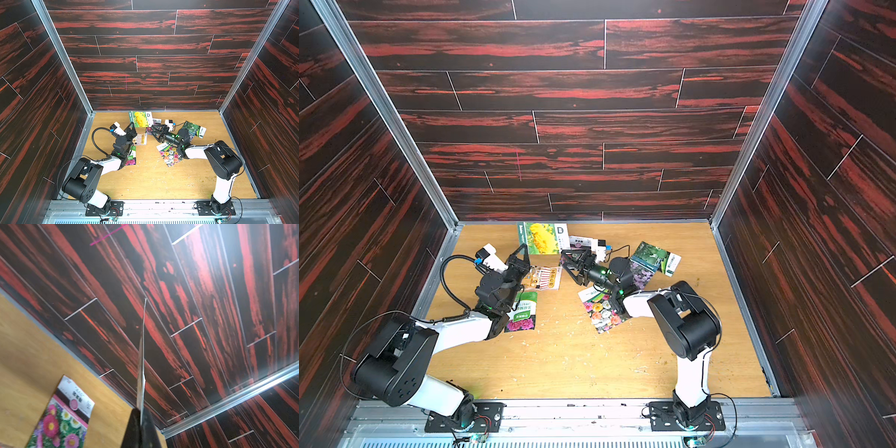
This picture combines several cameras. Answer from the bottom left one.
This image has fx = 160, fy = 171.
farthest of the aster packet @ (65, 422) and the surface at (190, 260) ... The surface at (190, 260)
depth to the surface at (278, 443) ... 25.0 inches
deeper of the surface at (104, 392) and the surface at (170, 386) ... The surface at (170, 386)
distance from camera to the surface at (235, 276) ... 17.4 inches
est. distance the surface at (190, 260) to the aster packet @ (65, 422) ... 17.5 inches
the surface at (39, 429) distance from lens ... 10.5 inches
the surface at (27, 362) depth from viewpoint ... 11.9 inches
